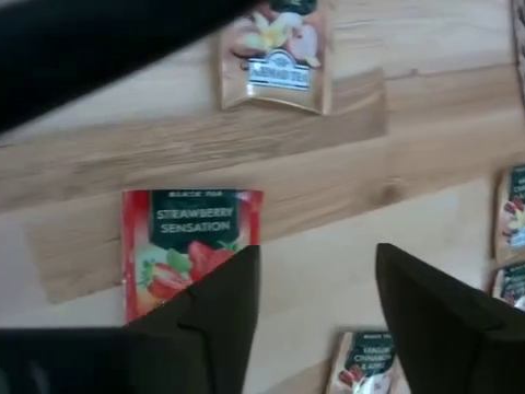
how far forward must the claw go to be level with the red strawberry sachet located at (188, 226)
No need to be exact. 2 inches.
Determine whether the gripper is lined up with the red strawberry sachet located at (188, 226) to a tolerance of 1.3 inches. No.
